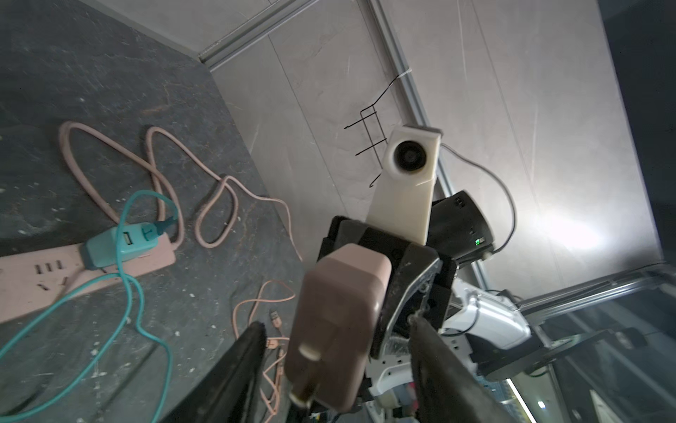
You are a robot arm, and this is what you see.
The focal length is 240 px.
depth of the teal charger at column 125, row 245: 21.9 cm
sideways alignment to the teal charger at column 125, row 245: Left by 19.6 cm
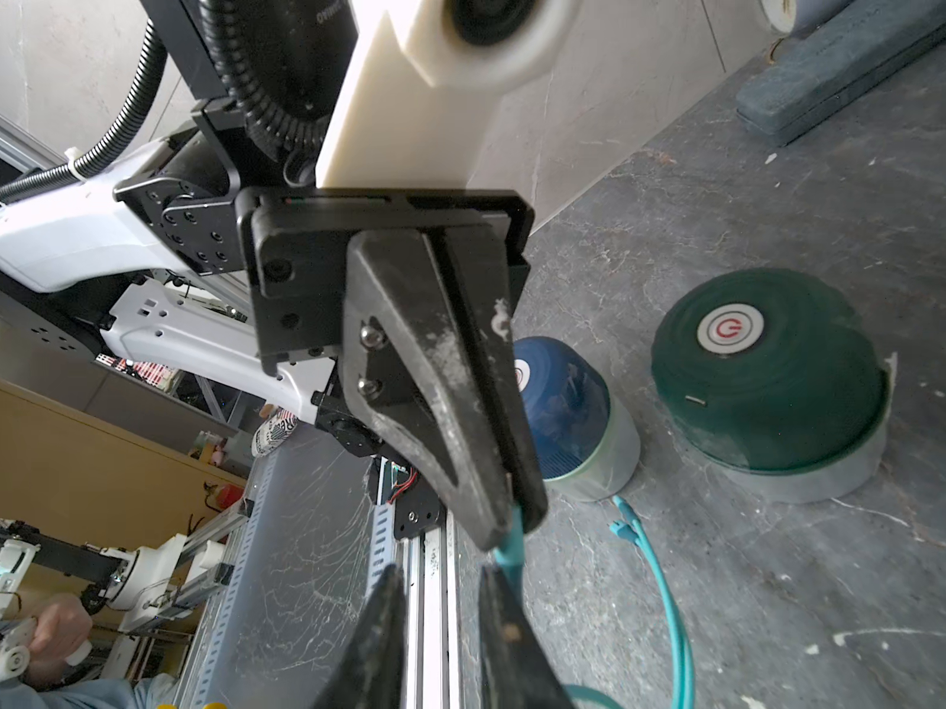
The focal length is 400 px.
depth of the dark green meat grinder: 17.1 cm
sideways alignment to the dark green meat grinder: Right by 13.4 cm
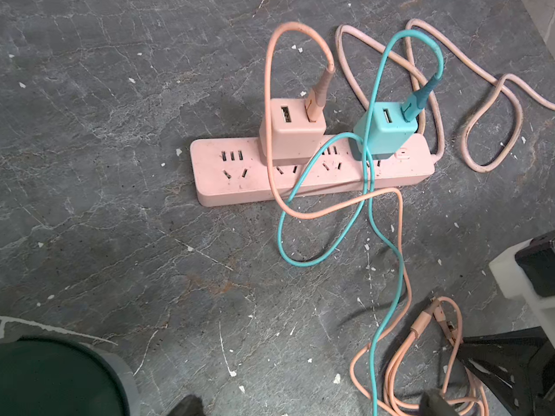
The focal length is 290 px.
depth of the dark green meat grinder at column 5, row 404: 9.5 cm
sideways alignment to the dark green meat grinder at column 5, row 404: Left by 9.9 cm
